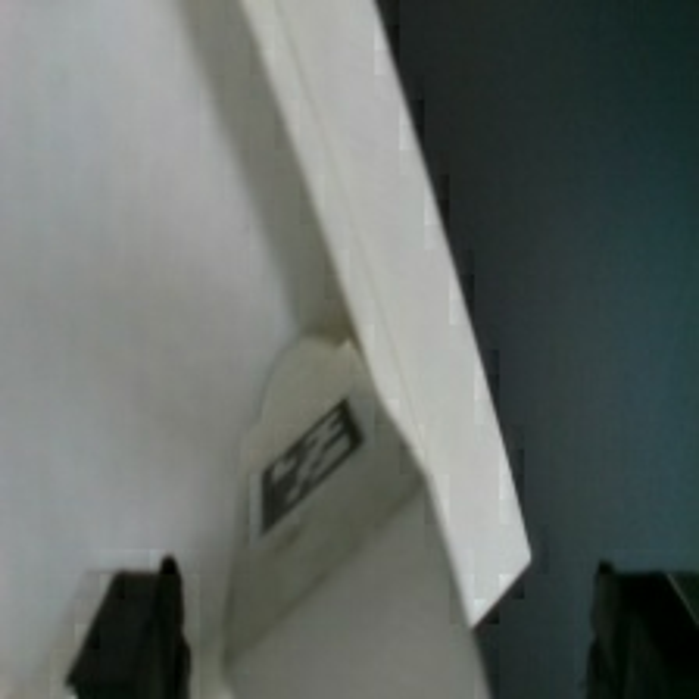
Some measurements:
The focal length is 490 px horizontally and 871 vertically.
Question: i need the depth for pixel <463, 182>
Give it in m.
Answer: 0.157

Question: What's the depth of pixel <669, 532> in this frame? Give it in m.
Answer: 0.184

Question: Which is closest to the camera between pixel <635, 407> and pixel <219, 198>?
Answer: pixel <219, 198>

